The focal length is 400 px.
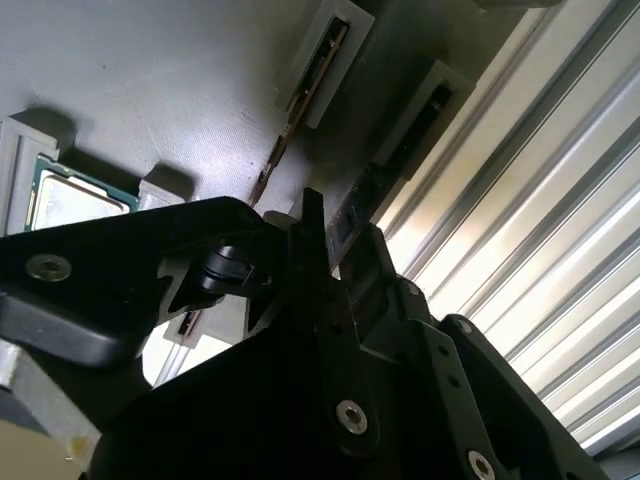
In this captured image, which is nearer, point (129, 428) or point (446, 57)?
point (129, 428)

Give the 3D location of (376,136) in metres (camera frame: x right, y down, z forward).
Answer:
(0.022, -0.039, 0.149)

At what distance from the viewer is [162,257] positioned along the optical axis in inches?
3.25

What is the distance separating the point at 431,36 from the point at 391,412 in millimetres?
118

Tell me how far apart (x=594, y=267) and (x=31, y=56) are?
0.246m

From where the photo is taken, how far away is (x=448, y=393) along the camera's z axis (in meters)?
0.075

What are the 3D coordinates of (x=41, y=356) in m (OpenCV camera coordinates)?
(-0.044, 0.019, 0.062)

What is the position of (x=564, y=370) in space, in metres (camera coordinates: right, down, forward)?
(0.138, 0.074, 0.221)

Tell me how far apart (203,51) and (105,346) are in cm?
10.6

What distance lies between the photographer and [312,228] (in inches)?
4.68

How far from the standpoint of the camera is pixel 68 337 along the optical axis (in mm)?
62

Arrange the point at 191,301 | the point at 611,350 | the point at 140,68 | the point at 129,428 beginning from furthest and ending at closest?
the point at 611,350 > the point at 140,68 > the point at 191,301 > the point at 129,428

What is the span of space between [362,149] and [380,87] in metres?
0.023

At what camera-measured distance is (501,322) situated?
20.3 centimetres

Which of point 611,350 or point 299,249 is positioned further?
point 611,350

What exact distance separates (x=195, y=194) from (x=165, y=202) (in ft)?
0.043

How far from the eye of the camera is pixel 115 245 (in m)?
0.079

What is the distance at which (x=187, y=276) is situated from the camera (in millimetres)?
95

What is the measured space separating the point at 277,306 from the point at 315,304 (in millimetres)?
13

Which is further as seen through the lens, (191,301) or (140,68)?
(140,68)

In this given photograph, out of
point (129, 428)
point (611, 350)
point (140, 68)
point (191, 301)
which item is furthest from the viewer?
point (611, 350)

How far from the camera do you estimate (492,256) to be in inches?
7.18

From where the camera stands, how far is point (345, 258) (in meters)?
0.147
